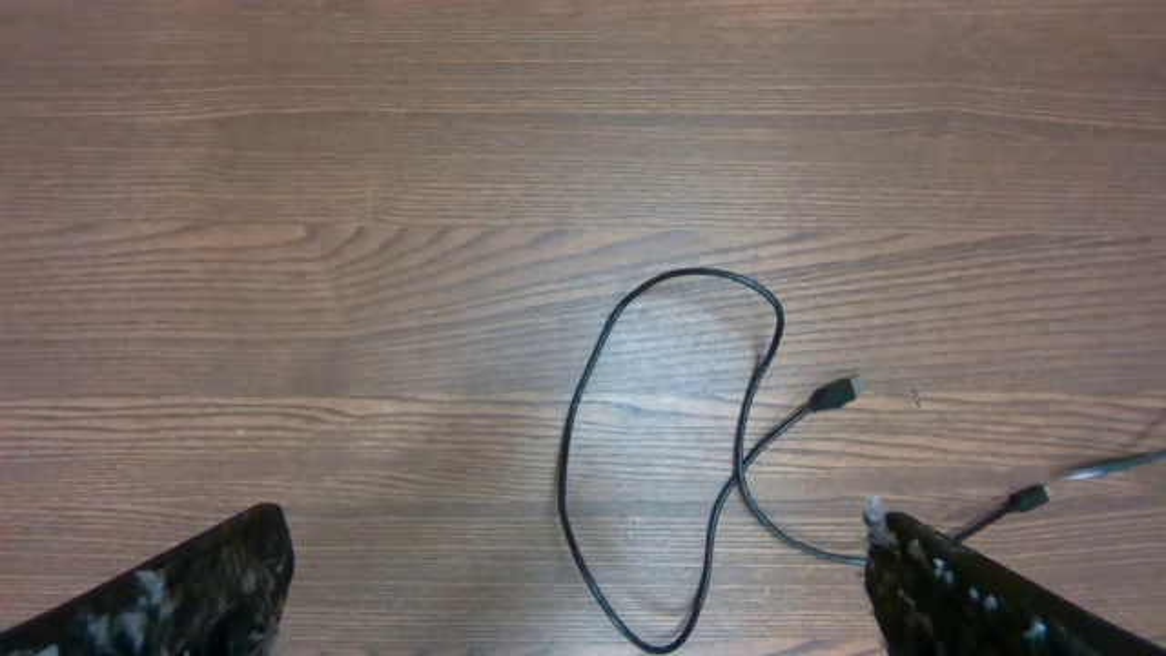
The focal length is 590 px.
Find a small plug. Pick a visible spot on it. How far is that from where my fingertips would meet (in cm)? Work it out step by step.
Where the fingertips would meet: at (579, 539), depth ≈ 9.5 cm
Small plug: at (835, 392), depth ≈ 41.7 cm
Forward = object depth - fingertip depth = 41.7 - 9.5 = 32.2 cm
Right of the fingertips ≈ 17.7 cm
Down from the fingertips ≈ 1.1 cm
Total distance = sqrt(forward^2 + right^2 + down^2) = sqrt(32.2^2 + 17.7^2 + 1.1^2) = 36.8 cm
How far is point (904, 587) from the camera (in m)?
0.086
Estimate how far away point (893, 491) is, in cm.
41.0
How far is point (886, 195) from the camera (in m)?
0.448
